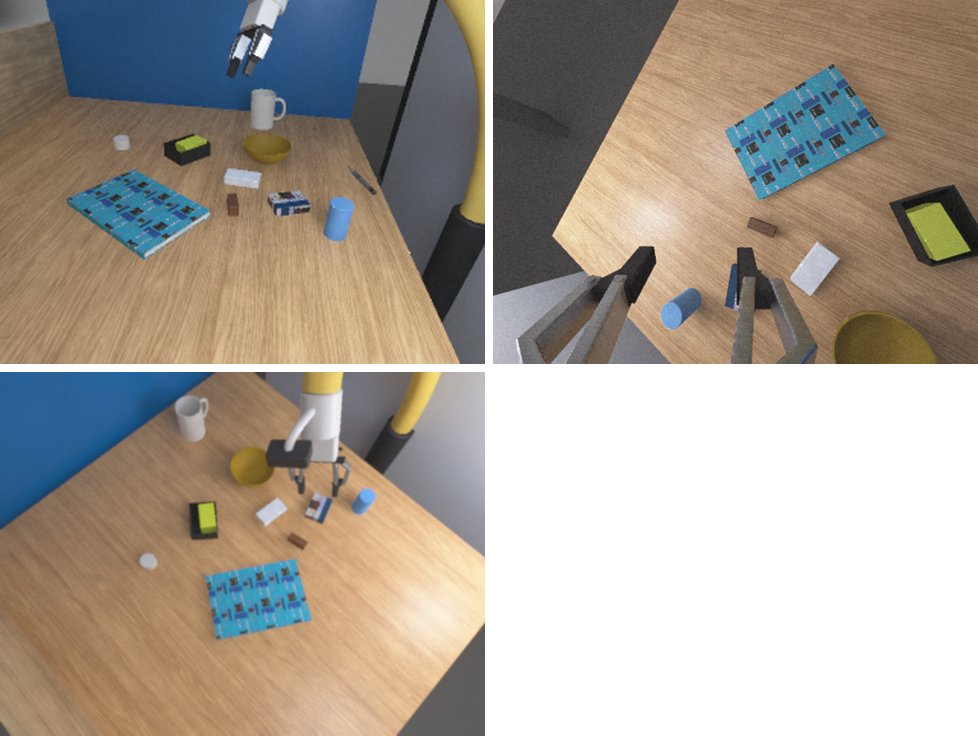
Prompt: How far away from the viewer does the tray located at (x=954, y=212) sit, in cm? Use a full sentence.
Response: The tray located at (x=954, y=212) lies at roughly 31.2 cm from the camera.

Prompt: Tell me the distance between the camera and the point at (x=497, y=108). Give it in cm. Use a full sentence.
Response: From the lens, the point at (x=497, y=108) is about 149.5 cm away.

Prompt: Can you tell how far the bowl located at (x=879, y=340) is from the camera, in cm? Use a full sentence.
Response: The bowl located at (x=879, y=340) lies at roughly 32.4 cm from the camera.

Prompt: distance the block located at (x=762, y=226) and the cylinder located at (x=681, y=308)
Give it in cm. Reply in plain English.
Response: Straight-line distance, the block located at (x=762, y=226) to the cylinder located at (x=681, y=308): 20.0 cm.

